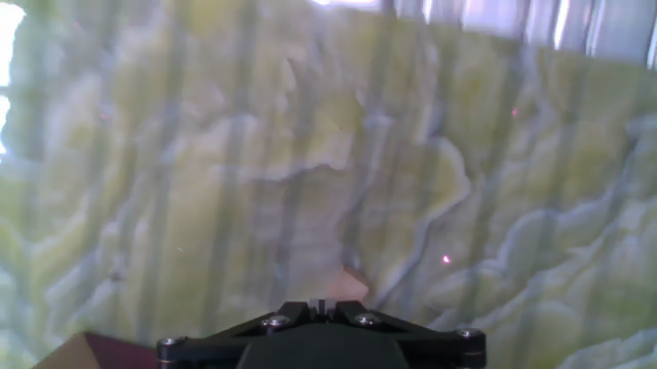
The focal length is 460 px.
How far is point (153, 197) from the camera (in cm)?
28.8
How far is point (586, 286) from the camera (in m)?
0.295
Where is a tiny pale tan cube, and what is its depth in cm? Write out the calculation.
Position in the image: (352, 284)
Opposite edges: (333, 281), (368, 290)
Span in the image = √((368 − 333)² + (290 − 281)²) = 36 px
Real span ≈ 2.3 cm
Distance = focal length × real span ÷ span in the image = 460 × 2.3 ÷ 36 = 29.4 cm
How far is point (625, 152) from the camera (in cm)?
28.6
